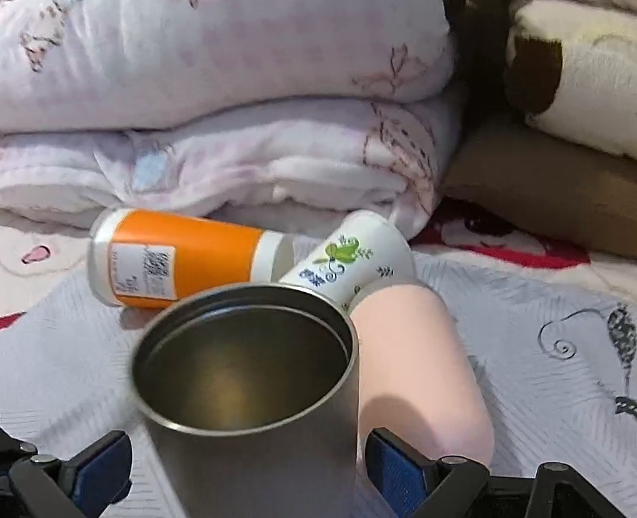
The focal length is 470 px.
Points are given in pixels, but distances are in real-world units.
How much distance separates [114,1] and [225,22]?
137 millimetres

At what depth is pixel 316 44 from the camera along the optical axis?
35.8 cm

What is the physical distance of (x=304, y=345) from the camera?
157 mm

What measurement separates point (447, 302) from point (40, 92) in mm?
475

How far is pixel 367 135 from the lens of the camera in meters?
0.389

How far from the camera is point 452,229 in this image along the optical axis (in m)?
0.495

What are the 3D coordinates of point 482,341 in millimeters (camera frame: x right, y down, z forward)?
(112, 52, 298)

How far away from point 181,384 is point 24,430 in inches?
6.93

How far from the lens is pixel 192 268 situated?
303mm

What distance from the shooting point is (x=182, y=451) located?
11.3cm

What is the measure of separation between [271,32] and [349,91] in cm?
8.8

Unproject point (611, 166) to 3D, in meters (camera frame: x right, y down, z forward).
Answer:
(0.299, -0.104, 0.400)

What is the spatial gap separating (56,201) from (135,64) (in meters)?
0.213

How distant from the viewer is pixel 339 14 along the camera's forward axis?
13.27 inches

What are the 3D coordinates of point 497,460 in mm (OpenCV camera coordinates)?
(97, 100, 214)

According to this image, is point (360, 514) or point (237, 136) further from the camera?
point (237, 136)

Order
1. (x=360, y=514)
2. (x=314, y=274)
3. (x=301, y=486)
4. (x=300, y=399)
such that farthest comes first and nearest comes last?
1. (x=314, y=274)
2. (x=360, y=514)
3. (x=300, y=399)
4. (x=301, y=486)

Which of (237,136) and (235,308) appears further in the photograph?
(237,136)

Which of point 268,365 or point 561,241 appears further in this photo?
point 561,241

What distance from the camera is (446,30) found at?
377 millimetres

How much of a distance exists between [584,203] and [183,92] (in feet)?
1.318

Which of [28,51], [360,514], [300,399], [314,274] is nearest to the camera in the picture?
[300,399]

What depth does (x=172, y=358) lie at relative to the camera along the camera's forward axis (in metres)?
0.149
